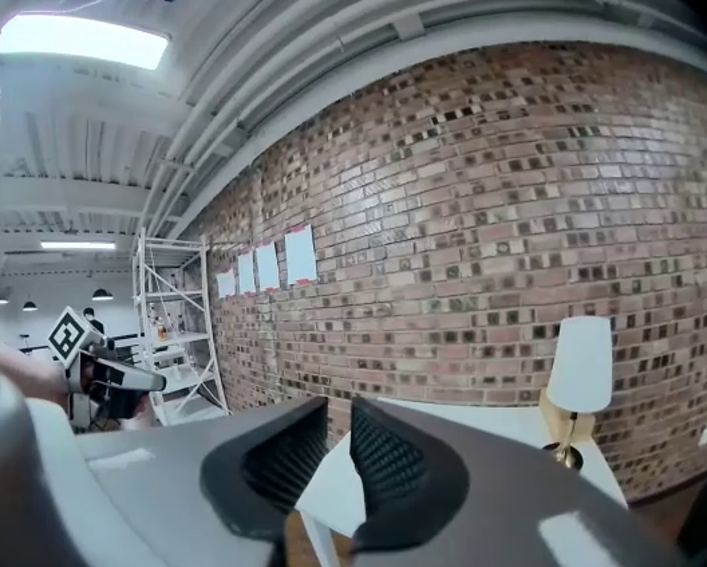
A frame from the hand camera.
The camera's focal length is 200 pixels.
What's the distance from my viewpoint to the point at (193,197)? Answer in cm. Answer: 201.4 cm
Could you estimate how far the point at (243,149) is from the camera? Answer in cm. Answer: 144.0 cm
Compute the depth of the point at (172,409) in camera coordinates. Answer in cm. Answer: 136.2 cm
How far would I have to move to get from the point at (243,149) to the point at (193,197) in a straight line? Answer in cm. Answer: 119.2 cm
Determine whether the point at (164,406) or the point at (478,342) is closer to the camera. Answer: the point at (478,342)
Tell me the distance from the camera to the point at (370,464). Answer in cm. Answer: 8.0 cm
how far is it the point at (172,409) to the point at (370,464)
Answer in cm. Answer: 252.5 cm
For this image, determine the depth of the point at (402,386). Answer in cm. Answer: 80.7 cm
